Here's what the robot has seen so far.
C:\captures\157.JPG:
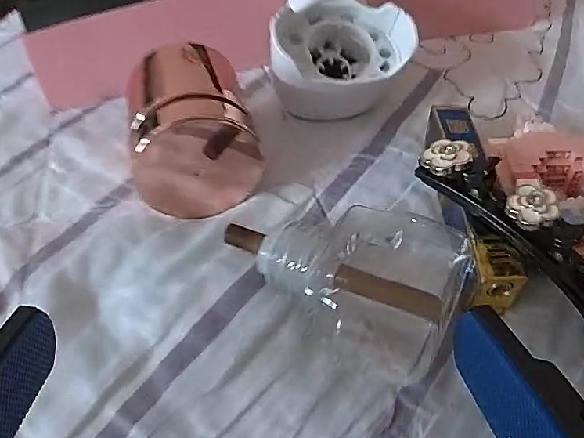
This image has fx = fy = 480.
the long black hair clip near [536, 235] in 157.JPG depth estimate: 116 mm
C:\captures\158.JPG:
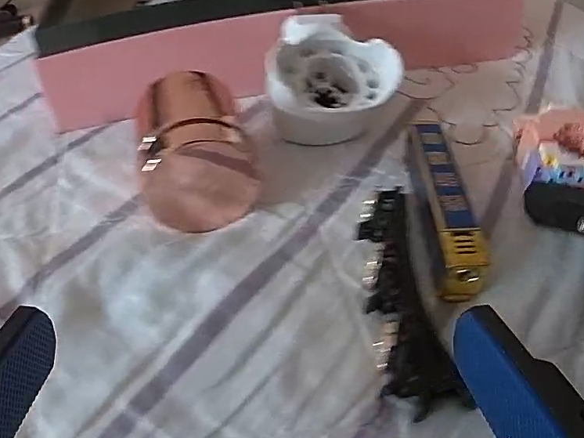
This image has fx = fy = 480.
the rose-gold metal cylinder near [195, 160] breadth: 42 mm
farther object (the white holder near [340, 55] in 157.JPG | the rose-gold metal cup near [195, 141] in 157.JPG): the white holder
